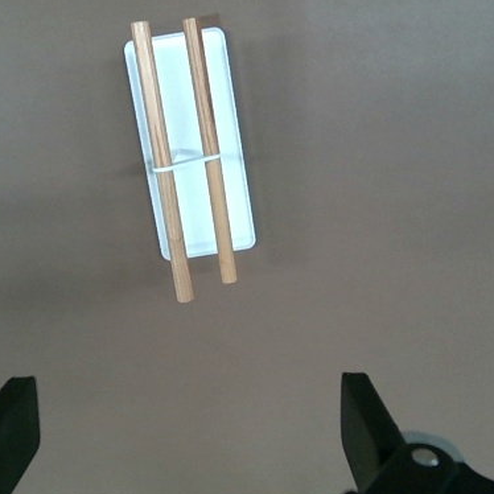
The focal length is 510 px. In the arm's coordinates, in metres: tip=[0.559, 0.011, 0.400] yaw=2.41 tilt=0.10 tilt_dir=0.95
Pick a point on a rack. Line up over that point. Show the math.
Rack: pixel (189, 160)
Going straight down, the gripper lands at: (209, 197)
Error right in the picture ~ -0.017 m
Error up in the picture ~ 0.034 m
Picture right, in the arm's axes = (cos(yaw), sin(yaw)) = (cos(2.41), sin(2.41)) = (-0.744, 0.668)
Picture up, in the arm's axes = (-sin(yaw), cos(yaw)) = (-0.668, -0.744)
Move = error right * picture right + error up * picture up = -0.017 * (-0.744, 0.668) + 0.034 * (-0.668, -0.744) = (-0.010, -0.037) m
Target = tip + move = (0.559, 0.011) + (-0.010, -0.037) = (0.549, -0.026) m
Length of the move = sqrt((-0.010)**2 + (-0.037)**2) = 0.038 m
Lined up to begin with (within 0.02 m)? 0.038 >= 0.02, so no
